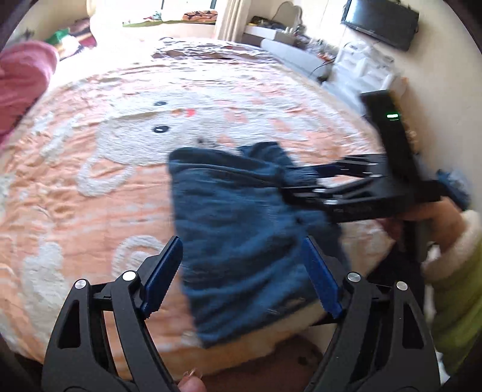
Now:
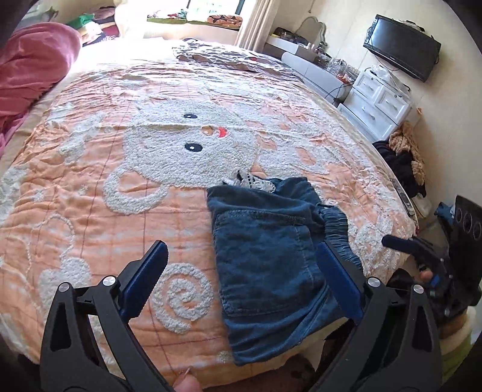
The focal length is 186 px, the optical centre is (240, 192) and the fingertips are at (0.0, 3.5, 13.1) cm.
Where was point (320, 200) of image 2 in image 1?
[293, 162]
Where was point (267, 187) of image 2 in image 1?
[232, 152]
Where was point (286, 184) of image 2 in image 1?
[254, 149]
